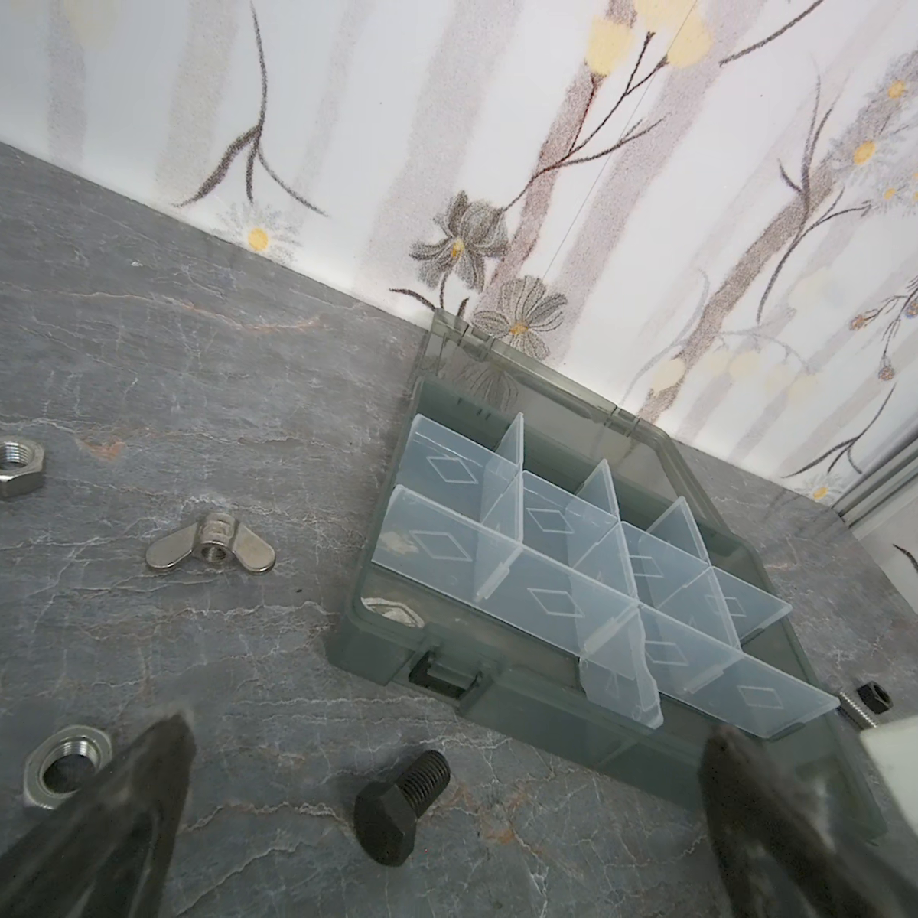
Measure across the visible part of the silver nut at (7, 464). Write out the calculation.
Real size: about 2.7 cm
Endpoints: (7, 436), (7, 497)
Size in the image = 497 - 436 = 61 px
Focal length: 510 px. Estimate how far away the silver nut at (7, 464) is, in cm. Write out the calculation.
Distance = focal length * real size / size in the image = 510 * 2.7 / 61 = 22.6 cm
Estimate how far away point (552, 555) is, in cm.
35.2
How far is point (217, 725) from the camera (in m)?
0.202
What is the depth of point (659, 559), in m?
0.343
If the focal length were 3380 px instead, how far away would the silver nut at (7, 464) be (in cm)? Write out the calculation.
Distance = focal length * real size / size in the image = 3380 * 2.7 / 61 = 149.6 cm
